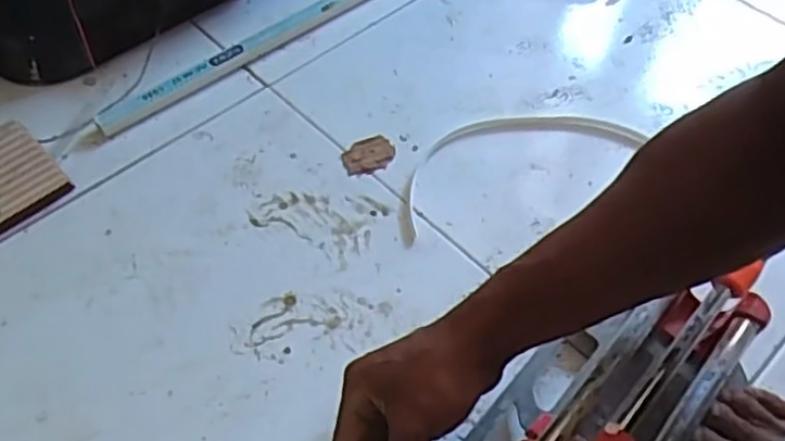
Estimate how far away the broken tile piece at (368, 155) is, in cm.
69.6
